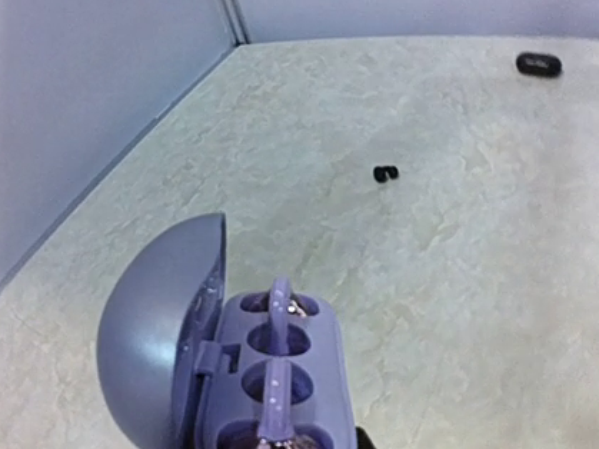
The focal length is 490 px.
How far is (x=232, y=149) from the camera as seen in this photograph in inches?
25.63

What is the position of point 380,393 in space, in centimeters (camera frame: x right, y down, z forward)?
(6.2, 12.8, 35.0)

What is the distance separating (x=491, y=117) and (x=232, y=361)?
1.809ft

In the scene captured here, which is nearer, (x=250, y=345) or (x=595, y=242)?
(x=250, y=345)

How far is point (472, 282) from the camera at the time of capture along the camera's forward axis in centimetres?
40.1

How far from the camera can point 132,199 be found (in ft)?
2.059

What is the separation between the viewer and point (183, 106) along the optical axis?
79.3 cm

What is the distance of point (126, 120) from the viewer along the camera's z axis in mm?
763

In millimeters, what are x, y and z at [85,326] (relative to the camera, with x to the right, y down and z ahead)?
(-226, 111, 475)

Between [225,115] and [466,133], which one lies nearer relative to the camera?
[466,133]

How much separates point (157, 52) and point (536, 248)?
693 mm

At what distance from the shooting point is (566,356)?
12.81 inches

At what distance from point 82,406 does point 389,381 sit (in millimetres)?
276

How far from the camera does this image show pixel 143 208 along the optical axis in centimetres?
60.3

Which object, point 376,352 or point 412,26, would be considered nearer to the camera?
point 376,352

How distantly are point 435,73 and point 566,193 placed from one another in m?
0.301

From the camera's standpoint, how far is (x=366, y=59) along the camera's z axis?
0.749 metres
